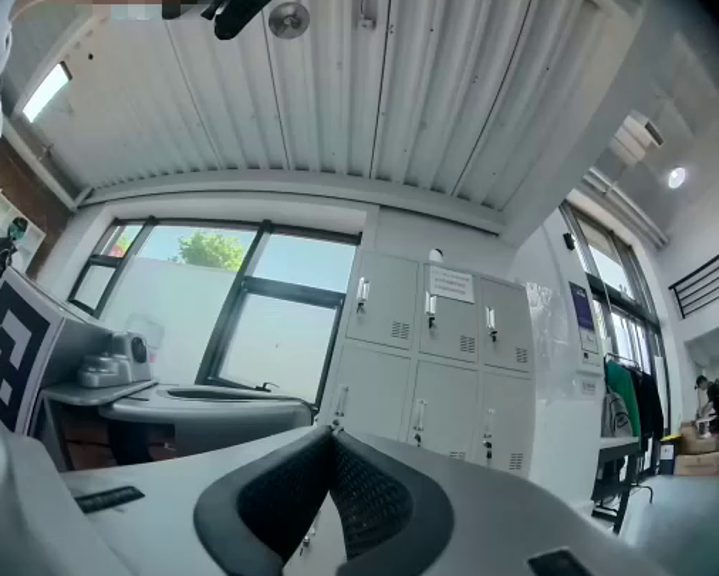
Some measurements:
Comparing how far point (498, 451) and point (222, 198) are from the camera, the nearer is point (498, 451).
Between point (199, 208) and point (286, 332), the greater distance from the camera belongs to point (199, 208).
The distance between the lens and point (245, 366) is 134 cm.
Point (402, 158) is at a depth of 160 cm.
Seen from the camera, point (495, 188) lies at a depth of 163 cm.
Taking depth into account, point (199, 208) and point (498, 451) are 292 cm apart.
